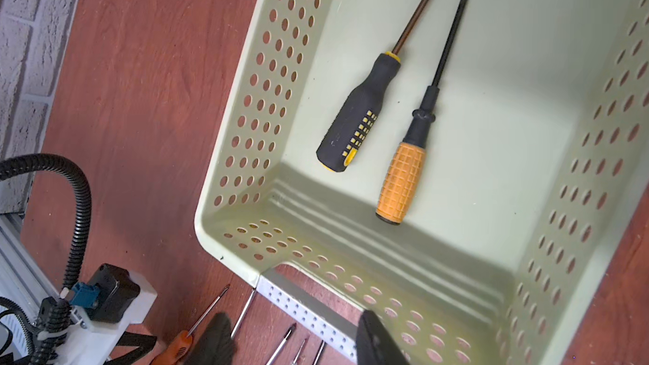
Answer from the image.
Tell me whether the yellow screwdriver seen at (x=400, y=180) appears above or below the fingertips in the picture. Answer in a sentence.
The yellow screwdriver seen at (x=400, y=180) appears above the fingertips in the picture.
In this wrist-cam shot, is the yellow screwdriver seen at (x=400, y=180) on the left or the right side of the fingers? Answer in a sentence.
For alignment with the yellow screwdriver seen at (x=400, y=180), the direction of travel is right.
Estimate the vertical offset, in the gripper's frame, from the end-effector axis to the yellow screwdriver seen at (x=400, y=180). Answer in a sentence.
In the tool frame, the vertical correction needed to align with the yellow screwdriver seen at (x=400, y=180) is 3.0 cm down.
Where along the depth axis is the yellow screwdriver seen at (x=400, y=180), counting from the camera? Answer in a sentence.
Looking through the camera, the yellow screwdriver seen at (x=400, y=180) is about 22.5 cm away.
